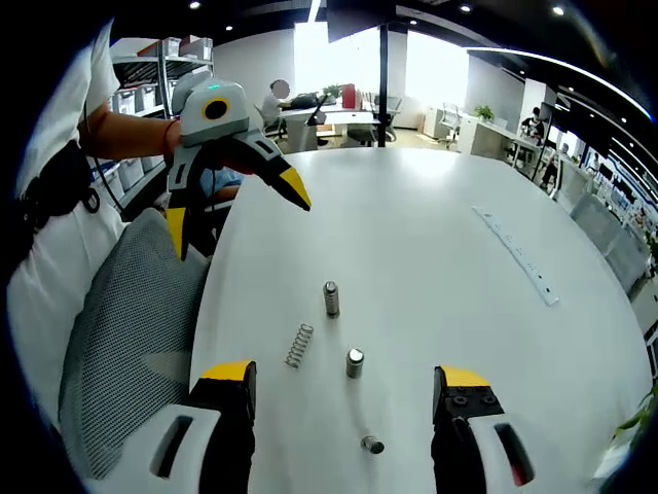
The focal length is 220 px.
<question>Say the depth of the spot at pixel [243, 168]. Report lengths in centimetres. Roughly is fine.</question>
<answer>23 cm</answer>
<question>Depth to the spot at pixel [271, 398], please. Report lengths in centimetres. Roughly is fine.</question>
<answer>19 cm</answer>
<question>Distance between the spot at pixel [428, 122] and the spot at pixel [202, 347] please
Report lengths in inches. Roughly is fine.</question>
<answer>198 in</answer>
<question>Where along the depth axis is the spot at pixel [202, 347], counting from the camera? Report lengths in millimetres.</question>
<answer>230 mm</answer>
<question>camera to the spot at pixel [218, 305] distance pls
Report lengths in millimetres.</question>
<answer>276 mm</answer>
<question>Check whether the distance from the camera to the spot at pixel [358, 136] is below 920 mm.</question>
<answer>no</answer>
